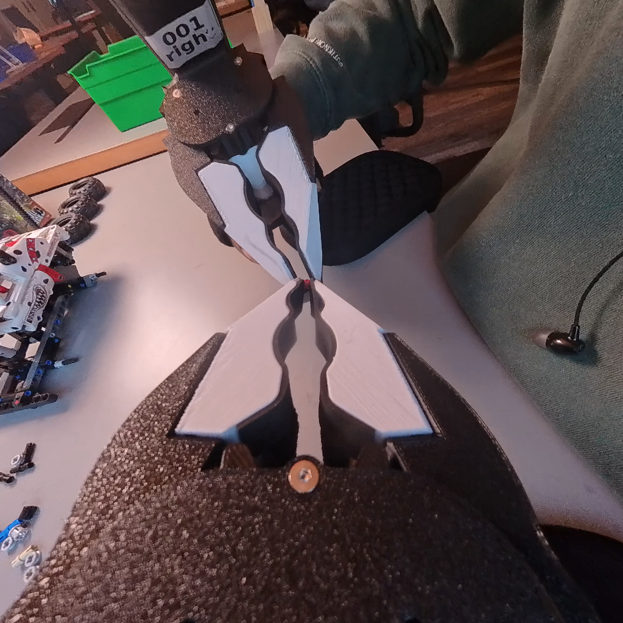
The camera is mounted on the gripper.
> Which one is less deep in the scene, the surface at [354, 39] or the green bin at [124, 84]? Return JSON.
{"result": "surface at [354, 39]"}
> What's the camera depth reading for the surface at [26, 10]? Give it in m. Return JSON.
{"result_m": 2.892}
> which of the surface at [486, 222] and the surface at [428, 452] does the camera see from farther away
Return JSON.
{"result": "surface at [486, 222]"}
